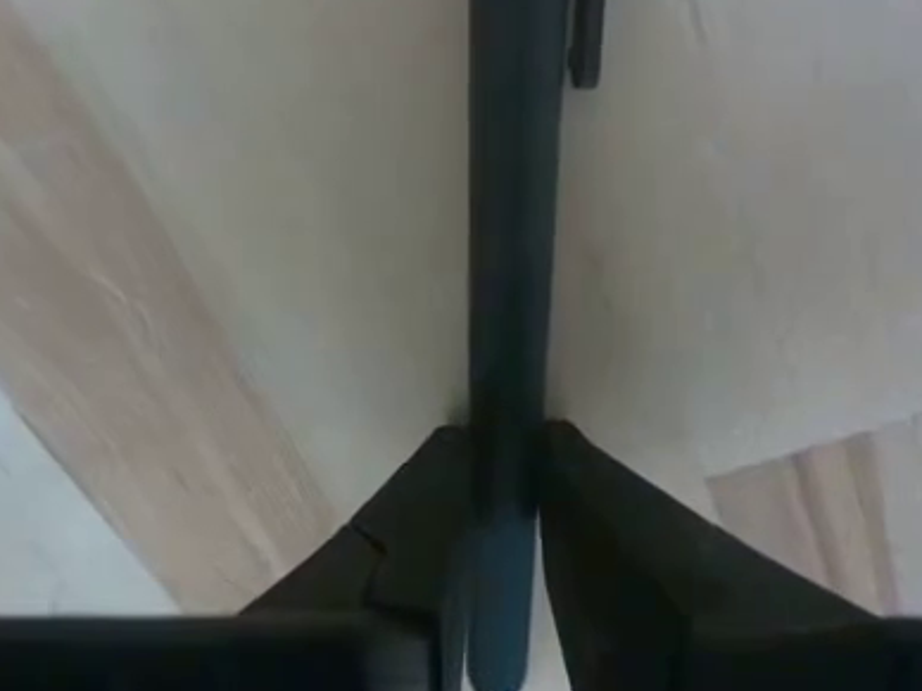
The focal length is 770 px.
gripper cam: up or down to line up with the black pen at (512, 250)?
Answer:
up
